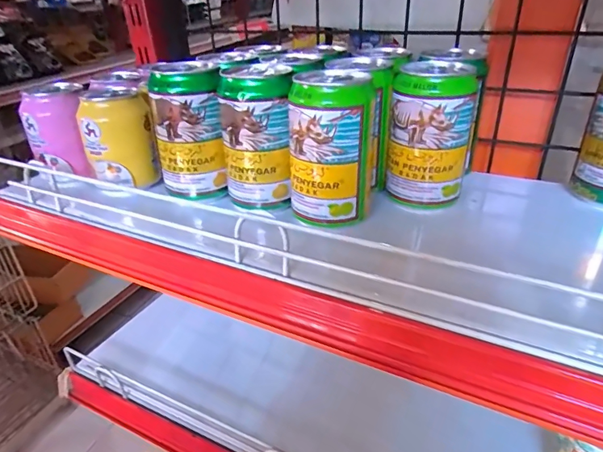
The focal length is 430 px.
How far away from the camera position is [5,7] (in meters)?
1.43

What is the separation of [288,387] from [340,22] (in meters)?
0.43

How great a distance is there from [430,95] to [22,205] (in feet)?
1.27

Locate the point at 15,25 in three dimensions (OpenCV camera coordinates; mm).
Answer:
(-1014, -711, 1506)

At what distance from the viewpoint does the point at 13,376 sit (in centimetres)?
118.1

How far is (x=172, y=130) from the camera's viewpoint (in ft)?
1.16

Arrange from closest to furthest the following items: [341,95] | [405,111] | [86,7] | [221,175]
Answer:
[341,95] → [405,111] → [221,175] → [86,7]

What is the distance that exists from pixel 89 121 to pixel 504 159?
0.41 m

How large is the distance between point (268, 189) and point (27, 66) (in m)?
1.19

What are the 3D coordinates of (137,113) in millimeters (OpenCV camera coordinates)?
(-153, -104, 395)

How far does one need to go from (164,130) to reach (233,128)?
6.7cm

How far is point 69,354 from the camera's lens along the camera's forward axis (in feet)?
1.82

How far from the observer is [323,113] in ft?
0.96

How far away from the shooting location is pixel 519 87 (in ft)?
1.34

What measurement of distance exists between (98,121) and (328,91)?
212 millimetres

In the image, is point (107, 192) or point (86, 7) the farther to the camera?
point (86, 7)

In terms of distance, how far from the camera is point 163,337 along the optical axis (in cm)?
62.0

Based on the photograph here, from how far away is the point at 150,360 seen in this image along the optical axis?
53.7cm

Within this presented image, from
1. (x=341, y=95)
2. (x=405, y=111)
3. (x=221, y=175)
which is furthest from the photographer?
(x=221, y=175)

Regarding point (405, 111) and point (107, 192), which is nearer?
point (405, 111)

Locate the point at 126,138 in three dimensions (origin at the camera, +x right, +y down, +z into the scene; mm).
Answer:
(-163, -82, 395)

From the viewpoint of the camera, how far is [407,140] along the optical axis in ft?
1.11

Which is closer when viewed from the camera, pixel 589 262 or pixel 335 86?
pixel 335 86
